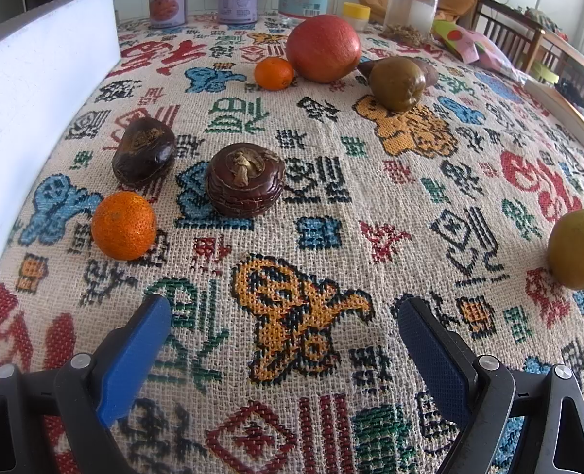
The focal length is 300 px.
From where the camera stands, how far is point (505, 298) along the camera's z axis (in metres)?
0.135

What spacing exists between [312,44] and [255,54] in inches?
4.11

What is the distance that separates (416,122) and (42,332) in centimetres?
29.5

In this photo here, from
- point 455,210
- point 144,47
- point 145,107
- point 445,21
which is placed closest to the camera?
point 455,210

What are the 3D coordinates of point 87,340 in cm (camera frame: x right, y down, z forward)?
(-8.6, 4.6, 10.1)

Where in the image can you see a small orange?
(124, 226)

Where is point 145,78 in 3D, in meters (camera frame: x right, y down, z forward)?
(-0.145, -0.154, 0.239)

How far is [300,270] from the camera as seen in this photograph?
0.135 m

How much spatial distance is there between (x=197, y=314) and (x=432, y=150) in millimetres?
200

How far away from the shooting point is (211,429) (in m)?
0.091

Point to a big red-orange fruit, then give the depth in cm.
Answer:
[323, 48], 21.2 cm

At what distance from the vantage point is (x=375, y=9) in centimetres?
144.7

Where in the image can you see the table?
(384, 196)

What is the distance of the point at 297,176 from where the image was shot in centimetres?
17.2

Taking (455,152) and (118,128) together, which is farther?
(455,152)

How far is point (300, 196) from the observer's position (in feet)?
0.534

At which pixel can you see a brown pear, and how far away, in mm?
(397, 83), 210 mm

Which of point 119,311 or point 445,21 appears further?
point 445,21

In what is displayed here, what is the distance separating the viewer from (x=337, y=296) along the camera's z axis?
0.424ft

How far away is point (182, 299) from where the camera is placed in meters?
0.121

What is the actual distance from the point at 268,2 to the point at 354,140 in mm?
2629
